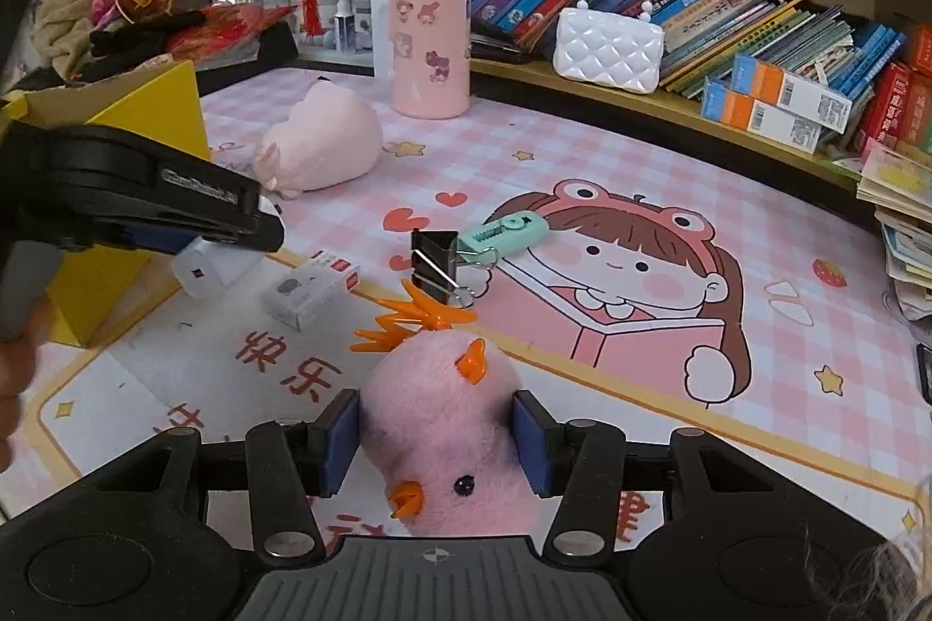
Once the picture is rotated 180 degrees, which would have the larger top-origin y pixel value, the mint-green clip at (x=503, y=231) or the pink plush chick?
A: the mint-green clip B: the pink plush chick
A
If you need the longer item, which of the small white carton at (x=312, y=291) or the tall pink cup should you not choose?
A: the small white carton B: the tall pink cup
A
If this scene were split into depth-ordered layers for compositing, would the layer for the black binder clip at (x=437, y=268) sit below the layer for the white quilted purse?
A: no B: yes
A
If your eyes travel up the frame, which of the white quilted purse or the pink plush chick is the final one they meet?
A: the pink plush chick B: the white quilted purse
B
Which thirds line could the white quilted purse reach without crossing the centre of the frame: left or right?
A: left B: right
B
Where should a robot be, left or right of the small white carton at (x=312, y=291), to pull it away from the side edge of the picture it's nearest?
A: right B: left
A
